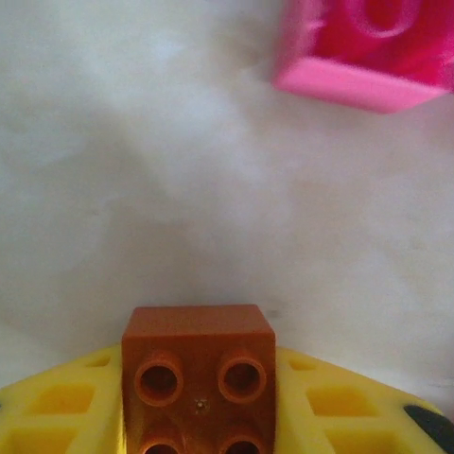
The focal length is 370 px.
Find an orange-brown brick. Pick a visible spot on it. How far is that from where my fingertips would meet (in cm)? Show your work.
Where the fingertips would meet: pixel (200, 365), depth ≈ 9.4 cm
Orange-brown brick: pixel (200, 361), depth ≈ 7.5 cm
Forward = object depth - fingertip depth = 7.5 - 9.4 = -1.9 cm
Right of the fingertips ≈ 0.0 cm
Down from the fingertips ≈ -0.8 cm
Total distance = √(forward² + right² + down²) = √((-1.9)² + 0.0² + (-0.8)²) = 2.1 cm
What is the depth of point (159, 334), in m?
0.08
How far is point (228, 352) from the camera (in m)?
0.07
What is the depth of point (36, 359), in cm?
9.4
